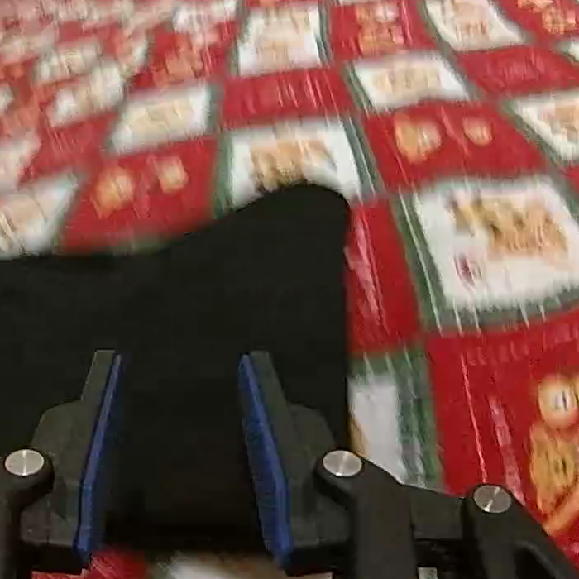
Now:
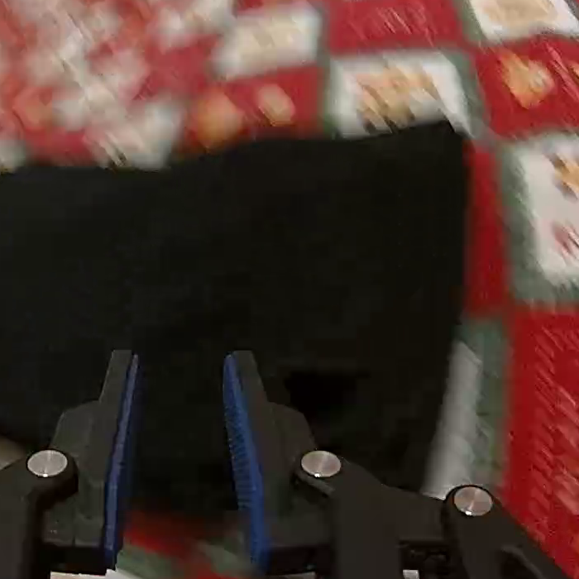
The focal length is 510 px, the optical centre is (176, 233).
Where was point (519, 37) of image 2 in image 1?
[405, 103]
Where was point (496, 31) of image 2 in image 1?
[383, 99]
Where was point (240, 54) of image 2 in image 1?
[132, 129]
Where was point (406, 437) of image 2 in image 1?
hidden
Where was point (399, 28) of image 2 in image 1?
[290, 100]
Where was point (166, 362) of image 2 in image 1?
hidden
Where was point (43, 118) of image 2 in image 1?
out of view
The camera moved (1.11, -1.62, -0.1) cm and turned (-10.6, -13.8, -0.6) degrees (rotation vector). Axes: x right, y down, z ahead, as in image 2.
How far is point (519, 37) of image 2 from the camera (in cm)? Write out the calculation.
Match in image 1: (405, 103)
Lens distortion: too large to triangulate
Estimated depth ≈ 24.6 cm
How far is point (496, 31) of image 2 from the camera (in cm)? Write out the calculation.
Match in image 1: (383, 99)
Lens distortion: too large to triangulate
Estimated depth ≈ 26.0 cm
